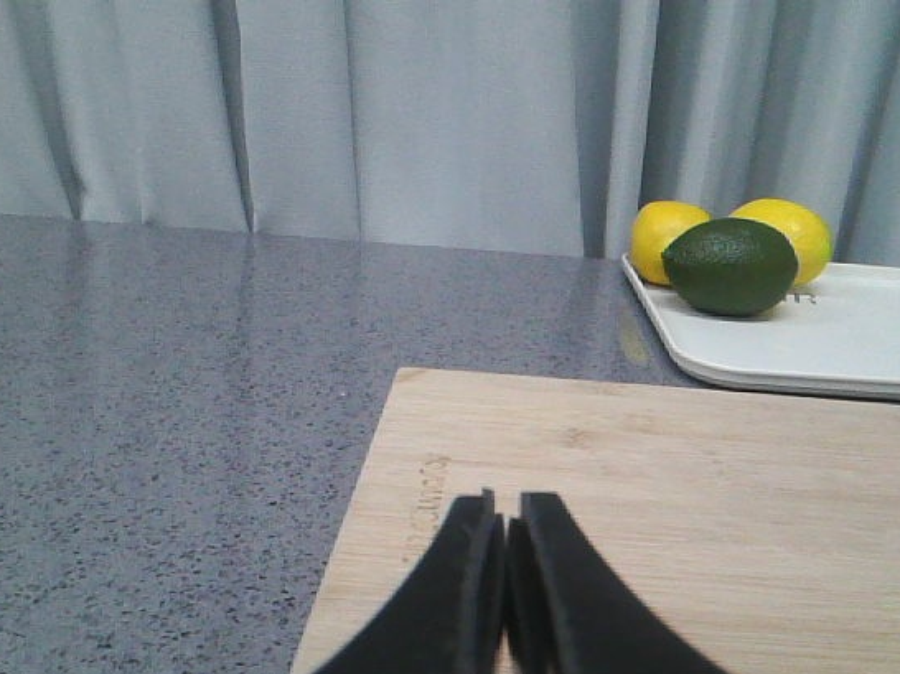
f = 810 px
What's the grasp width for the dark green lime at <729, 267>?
8.4 cm

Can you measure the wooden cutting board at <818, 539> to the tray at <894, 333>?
31.6 cm

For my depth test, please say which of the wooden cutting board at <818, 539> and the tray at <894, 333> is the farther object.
the tray

